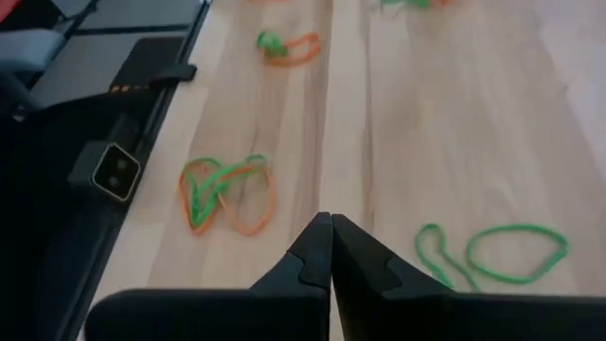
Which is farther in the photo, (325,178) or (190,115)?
(190,115)

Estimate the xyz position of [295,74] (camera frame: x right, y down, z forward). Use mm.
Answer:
(-11, -113, 356)

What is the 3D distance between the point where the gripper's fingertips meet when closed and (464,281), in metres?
0.169

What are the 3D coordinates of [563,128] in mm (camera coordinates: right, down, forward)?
(236, -39, 277)

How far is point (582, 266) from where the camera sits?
8.65 inches

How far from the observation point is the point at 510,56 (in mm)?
328

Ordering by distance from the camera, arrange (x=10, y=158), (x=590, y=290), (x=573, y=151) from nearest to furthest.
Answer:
(x=590, y=290) → (x=573, y=151) → (x=10, y=158)

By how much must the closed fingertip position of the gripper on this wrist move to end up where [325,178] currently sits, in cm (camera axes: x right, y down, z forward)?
(0.8, -1.2, 17.4)

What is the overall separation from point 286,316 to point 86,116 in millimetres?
673

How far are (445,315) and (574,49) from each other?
41.5 cm

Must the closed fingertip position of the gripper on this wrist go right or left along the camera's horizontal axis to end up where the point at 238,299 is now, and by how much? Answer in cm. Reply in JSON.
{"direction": "left", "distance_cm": 1.8}

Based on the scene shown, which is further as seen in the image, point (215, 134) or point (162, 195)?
point (215, 134)

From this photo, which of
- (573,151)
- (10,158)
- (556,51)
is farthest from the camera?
(10,158)

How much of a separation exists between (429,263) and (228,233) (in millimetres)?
166

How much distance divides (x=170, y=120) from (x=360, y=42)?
240mm

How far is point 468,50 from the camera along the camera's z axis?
34.0cm

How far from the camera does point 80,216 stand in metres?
0.330

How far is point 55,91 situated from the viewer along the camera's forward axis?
167.5cm

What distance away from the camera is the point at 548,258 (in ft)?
0.739

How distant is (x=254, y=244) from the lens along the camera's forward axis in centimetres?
26.0

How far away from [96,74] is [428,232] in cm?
201.8

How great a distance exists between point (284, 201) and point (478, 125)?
0.197m

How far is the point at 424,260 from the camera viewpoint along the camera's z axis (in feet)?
0.772

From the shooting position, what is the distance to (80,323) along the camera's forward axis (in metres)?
0.245

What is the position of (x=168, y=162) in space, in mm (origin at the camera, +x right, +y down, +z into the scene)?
(-142, -9, 316)

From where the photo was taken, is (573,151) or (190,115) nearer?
(573,151)

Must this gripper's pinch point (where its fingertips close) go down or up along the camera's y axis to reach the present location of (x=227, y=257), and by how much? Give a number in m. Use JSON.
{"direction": "down", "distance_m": 0.053}
